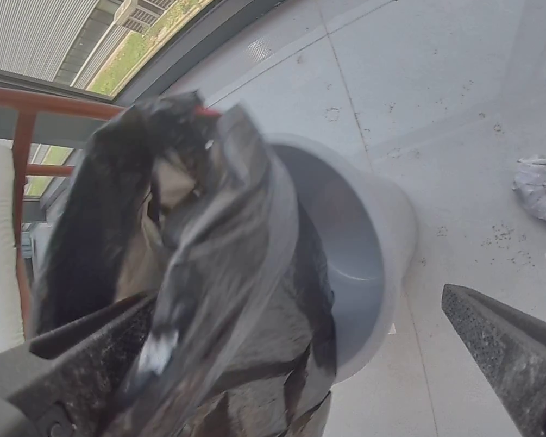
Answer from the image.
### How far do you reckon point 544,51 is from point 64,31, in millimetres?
985 millimetres

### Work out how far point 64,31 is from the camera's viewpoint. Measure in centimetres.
51.9 centimetres

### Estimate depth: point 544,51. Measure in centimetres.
23.4 centimetres

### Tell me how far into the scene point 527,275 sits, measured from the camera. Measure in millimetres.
296 millimetres

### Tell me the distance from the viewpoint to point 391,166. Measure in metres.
0.400 metres

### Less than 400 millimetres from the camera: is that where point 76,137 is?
no

